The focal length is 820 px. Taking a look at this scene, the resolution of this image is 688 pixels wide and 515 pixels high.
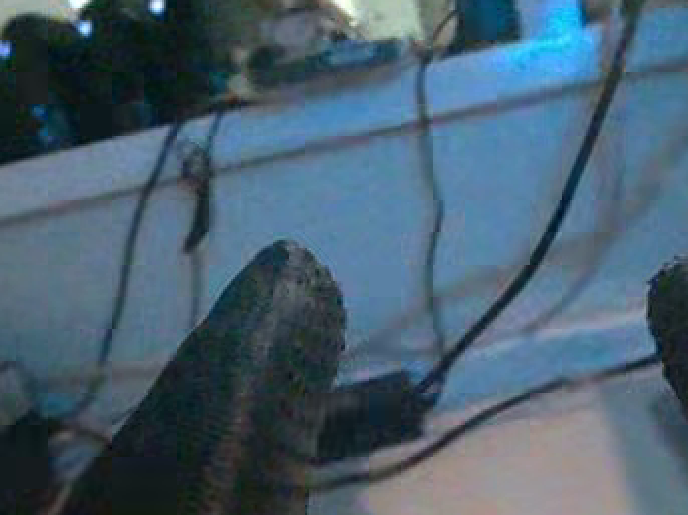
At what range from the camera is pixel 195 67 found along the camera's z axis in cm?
58.8

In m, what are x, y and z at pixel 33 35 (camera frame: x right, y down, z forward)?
(-0.229, -0.166, 0.625)

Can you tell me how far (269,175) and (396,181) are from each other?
0.281 feet

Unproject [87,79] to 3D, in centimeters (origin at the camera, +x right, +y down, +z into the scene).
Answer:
(-19.3, -13.6, 63.6)

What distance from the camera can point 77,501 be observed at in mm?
71

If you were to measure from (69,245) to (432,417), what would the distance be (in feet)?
0.921

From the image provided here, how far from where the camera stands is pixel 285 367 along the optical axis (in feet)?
0.279

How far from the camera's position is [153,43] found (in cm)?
61.0

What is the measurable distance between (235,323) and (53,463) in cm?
54.7

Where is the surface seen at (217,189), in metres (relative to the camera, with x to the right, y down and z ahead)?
(-0.084, -0.046, 0.564)

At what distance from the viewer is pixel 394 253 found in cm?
55.0

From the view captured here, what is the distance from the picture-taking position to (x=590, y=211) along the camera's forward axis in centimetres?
52.7

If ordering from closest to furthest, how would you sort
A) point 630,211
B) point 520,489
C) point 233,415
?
point 233,415, point 520,489, point 630,211

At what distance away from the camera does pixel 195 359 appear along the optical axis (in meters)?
0.082

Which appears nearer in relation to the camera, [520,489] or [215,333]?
[215,333]

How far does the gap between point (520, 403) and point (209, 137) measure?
267 millimetres

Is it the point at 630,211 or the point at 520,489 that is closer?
the point at 520,489

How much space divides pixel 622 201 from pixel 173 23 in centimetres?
34.1

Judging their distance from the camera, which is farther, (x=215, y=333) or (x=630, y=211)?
(x=630, y=211)

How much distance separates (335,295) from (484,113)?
43.3 centimetres

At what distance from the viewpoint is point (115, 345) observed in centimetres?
60.1

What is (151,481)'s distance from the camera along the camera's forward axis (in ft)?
0.226

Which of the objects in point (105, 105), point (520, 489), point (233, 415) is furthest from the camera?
point (105, 105)
